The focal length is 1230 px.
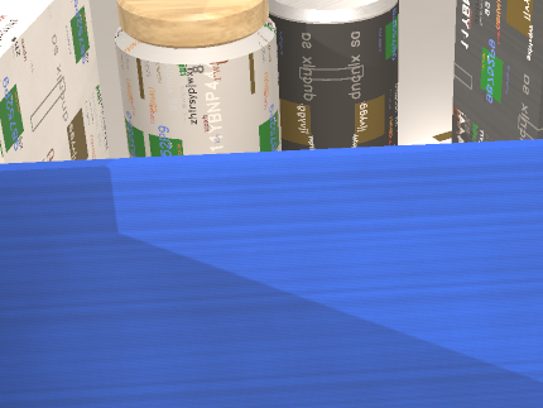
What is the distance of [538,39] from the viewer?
37.7 cm

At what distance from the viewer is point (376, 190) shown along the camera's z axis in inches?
13.10

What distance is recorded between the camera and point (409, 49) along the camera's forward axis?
0.818 m

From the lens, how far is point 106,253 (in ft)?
1.118
